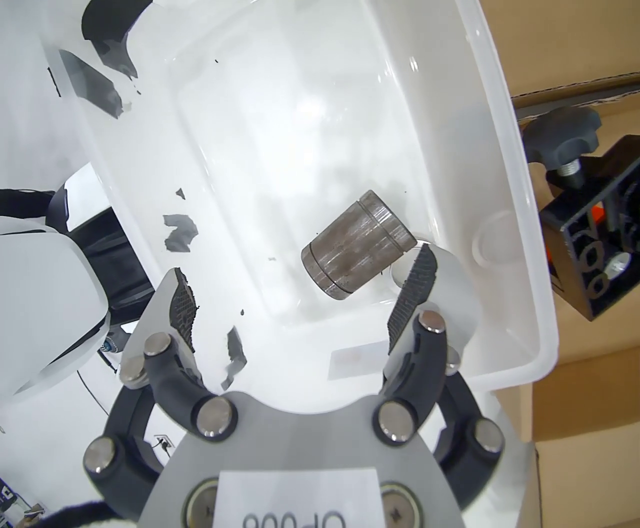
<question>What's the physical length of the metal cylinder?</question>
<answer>It's about 7.0 centimetres long.</answer>
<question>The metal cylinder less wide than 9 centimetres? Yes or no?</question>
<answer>yes</answer>
